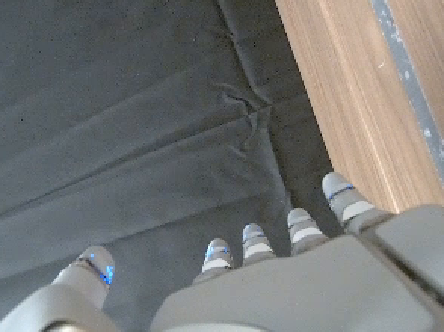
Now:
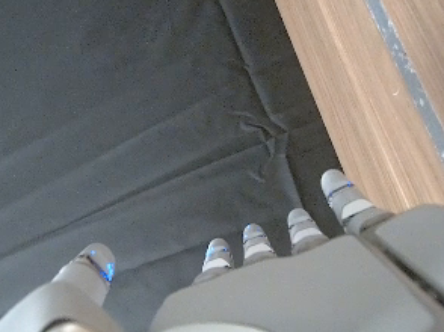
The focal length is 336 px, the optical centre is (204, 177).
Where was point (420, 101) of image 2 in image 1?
[405, 74]
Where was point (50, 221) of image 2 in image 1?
[23, 192]
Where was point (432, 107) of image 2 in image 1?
[418, 81]
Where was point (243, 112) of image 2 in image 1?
[226, 83]
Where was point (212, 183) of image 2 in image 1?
[191, 157]
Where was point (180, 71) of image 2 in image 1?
[161, 38]
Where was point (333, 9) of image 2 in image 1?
out of view
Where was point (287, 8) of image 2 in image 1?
out of view
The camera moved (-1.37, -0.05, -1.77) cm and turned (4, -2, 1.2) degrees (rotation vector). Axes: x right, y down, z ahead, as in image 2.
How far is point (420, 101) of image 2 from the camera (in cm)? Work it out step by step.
Same point in image 1: (405, 74)
Lens distortion: small, but non-square pixels can throw off triangulation
Depth ≈ 25.0 cm
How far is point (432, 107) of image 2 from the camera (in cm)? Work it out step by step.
Same point in image 1: (418, 81)
Lens distortion: small, but non-square pixels can throw off triangulation
Depth ≈ 23.8 cm
